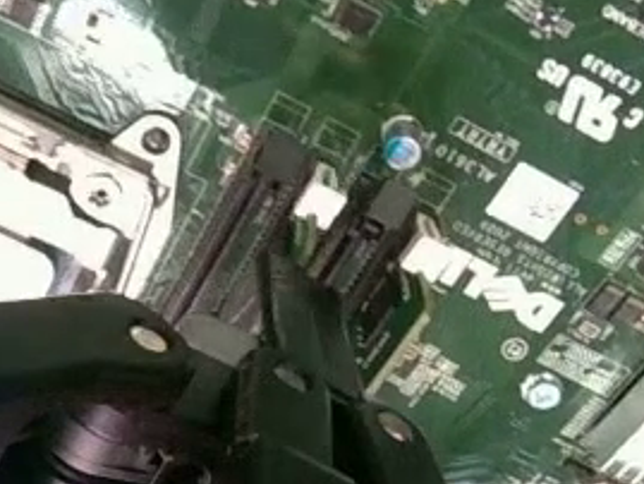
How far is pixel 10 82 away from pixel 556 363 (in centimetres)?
12.0

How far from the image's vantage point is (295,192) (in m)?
0.17

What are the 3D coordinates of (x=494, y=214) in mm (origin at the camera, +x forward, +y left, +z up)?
(183, -32, 5)

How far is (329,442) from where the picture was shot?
0.11 m

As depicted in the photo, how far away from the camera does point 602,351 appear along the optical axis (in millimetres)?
196

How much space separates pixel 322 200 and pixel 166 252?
3.8 centimetres

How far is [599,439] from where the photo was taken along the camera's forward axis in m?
0.20

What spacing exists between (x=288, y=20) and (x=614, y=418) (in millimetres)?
104

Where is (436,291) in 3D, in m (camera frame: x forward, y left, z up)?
(0.190, -0.022, -0.010)

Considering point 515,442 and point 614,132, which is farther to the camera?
point 515,442

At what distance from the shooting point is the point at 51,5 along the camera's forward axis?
16.5 cm

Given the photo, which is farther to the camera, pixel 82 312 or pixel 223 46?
pixel 223 46

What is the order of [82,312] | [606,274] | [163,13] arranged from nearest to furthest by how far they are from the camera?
[82,312] → [163,13] → [606,274]

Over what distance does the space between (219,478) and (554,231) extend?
0.338 ft

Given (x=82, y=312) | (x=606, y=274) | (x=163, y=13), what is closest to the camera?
(x=82, y=312)

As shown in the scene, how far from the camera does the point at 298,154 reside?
0.16 meters

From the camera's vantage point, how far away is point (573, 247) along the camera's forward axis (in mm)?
186

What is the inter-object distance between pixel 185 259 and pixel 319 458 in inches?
3.34

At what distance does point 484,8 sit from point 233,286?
6.7 centimetres

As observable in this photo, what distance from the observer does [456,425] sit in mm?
204

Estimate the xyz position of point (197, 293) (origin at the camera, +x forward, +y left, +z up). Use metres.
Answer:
(0.187, 0.025, -0.010)

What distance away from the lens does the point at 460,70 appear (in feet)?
0.56

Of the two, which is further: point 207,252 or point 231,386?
point 207,252
